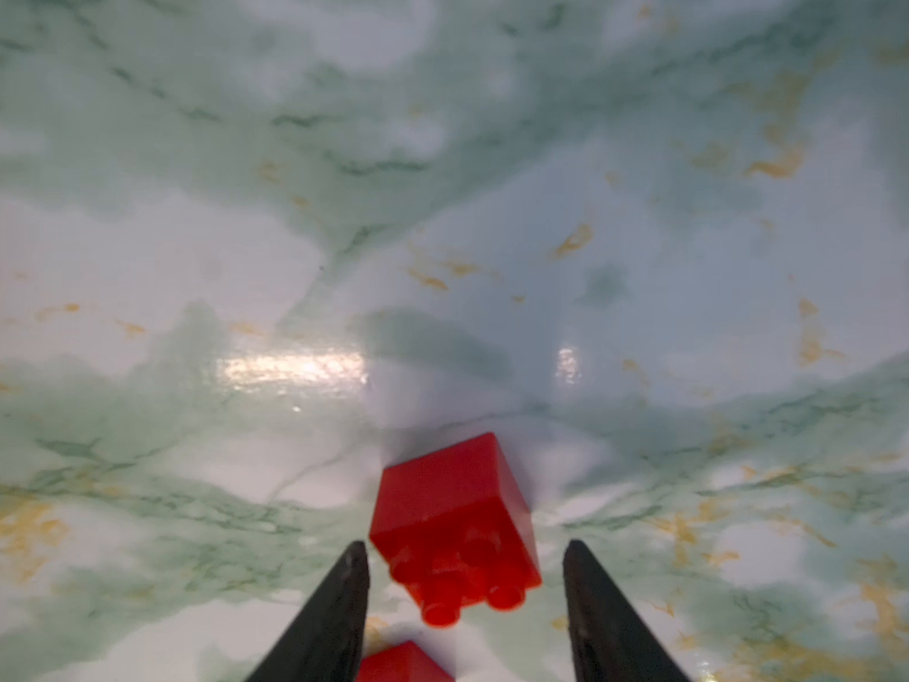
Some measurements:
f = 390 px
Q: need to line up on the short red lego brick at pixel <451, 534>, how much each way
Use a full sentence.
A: Getting the TCP in line with the short red lego brick at pixel <451, 534> takes 0 mm left and 15 mm up.
